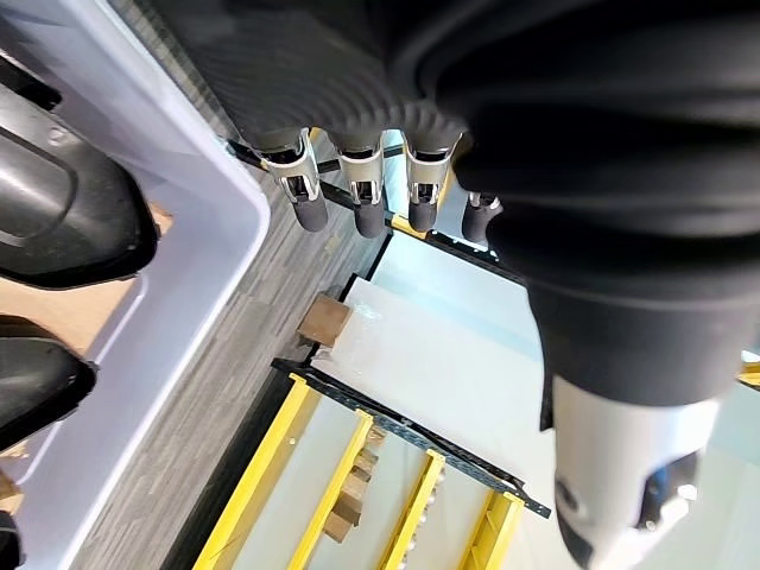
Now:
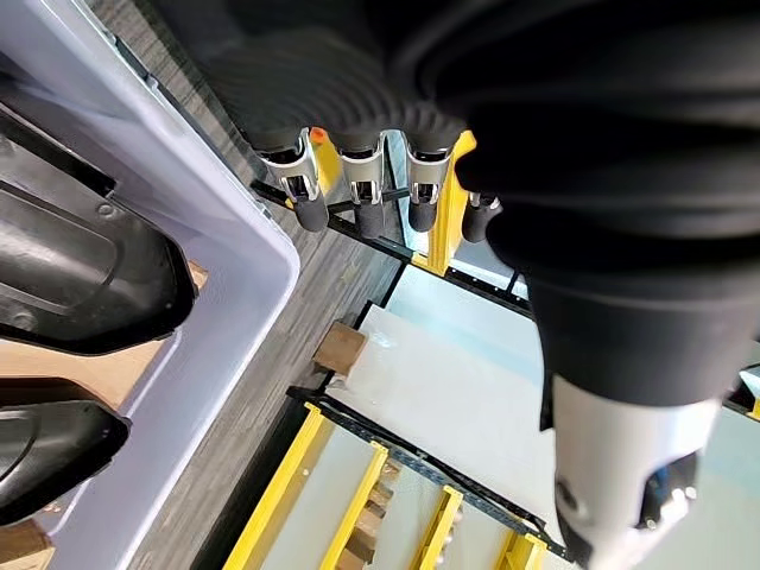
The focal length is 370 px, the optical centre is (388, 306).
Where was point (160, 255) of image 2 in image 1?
[119, 192]
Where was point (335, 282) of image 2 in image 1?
[318, 252]
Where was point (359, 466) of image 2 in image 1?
[344, 433]
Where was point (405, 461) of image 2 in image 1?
[390, 427]
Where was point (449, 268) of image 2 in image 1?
[430, 231]
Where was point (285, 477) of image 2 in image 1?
[271, 447]
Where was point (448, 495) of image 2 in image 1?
[431, 458]
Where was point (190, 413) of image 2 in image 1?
[160, 360]
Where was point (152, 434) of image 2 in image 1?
[122, 380]
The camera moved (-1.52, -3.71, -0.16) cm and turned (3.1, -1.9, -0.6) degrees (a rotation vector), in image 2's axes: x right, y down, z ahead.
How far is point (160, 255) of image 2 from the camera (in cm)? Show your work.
Same point in image 1: (119, 192)
Lens distortion: small
With the camera's turn undone = (119, 192) rotated by (-3.1, 1.9, 0.6) degrees = (142, 213)
Shift in y = 213 - 255 = -42 px
Pixels from centre = 213 - 306 = -93 px
Depth = (focal length * move down - pixels from centre * move ahead) / shift = (370 * (-3.71) - (-93) * (-0.16)) / (-42) = (-1372.7 - 14.88) / (-42) = -1387.58 / (-42) = 33.0 cm
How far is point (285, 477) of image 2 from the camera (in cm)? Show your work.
Same point in image 1: (271, 447)
Lens distortion: small
With the camera's turn undone = (271, 447) rotated by (-3.1, 1.9, 0.6) degrees = (280, 468)
Shift in y = 468 - 477 = -9 px, too small to triangulate
Depth by eye ≈ 130.8 cm
